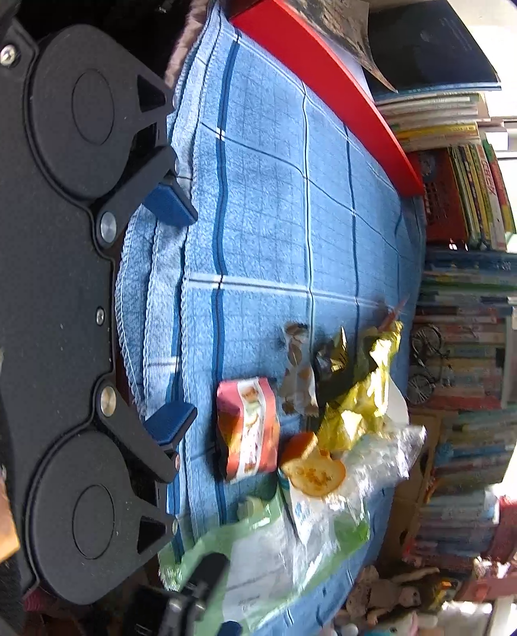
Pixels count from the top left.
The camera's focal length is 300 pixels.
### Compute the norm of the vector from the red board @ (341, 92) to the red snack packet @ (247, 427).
14.4 in

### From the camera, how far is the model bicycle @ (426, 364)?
23.6 in

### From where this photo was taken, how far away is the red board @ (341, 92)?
10.8 in

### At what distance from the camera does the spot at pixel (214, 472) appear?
7.2 in

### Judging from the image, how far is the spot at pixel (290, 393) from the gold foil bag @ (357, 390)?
2.3 in

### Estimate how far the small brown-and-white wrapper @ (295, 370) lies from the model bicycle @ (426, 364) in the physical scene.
20.3 in

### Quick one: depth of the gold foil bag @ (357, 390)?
9.3 in

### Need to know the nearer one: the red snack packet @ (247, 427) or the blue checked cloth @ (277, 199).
the red snack packet

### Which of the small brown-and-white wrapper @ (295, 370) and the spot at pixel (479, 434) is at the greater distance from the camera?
the spot at pixel (479, 434)

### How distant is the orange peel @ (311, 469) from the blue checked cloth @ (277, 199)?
9.4 in

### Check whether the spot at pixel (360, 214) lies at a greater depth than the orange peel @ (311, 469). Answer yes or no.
yes

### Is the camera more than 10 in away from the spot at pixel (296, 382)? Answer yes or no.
no

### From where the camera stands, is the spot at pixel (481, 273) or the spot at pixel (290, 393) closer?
the spot at pixel (290, 393)

